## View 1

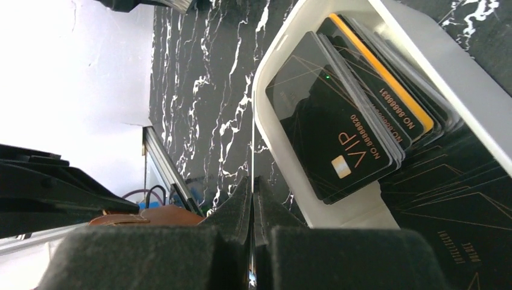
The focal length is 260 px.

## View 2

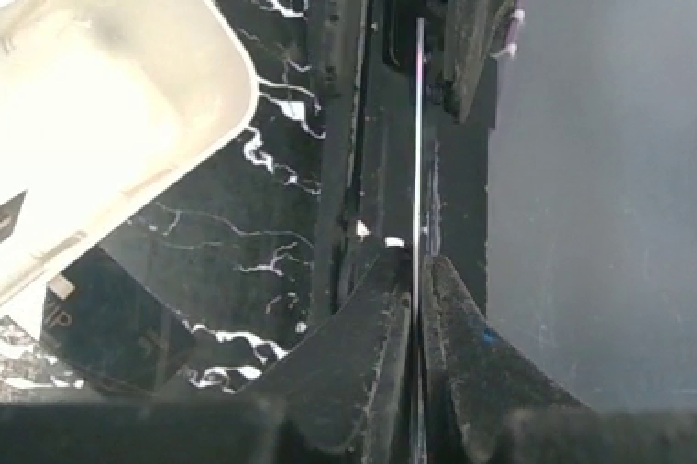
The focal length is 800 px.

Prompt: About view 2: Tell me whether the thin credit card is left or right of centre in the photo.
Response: Left

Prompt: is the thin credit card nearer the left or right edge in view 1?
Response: Right

